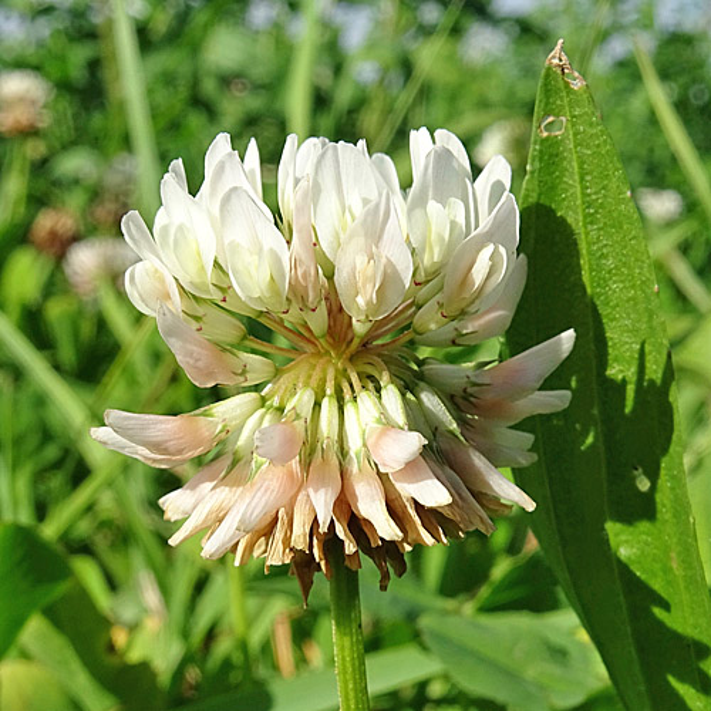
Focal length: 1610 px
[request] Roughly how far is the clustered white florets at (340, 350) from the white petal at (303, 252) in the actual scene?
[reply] 0.2 inches
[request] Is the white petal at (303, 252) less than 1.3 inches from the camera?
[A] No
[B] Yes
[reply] A
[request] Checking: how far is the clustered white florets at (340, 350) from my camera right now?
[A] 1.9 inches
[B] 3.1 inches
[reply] B
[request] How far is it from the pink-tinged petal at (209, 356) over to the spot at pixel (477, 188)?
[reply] 0.6 inches
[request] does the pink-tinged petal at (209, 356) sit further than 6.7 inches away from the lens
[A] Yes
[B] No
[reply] B
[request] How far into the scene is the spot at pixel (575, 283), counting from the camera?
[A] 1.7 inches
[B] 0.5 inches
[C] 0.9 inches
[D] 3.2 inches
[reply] D
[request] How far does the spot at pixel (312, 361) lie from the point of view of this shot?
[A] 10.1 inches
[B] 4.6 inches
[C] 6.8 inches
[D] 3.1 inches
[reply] D
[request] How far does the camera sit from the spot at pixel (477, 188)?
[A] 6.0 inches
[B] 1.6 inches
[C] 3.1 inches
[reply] C
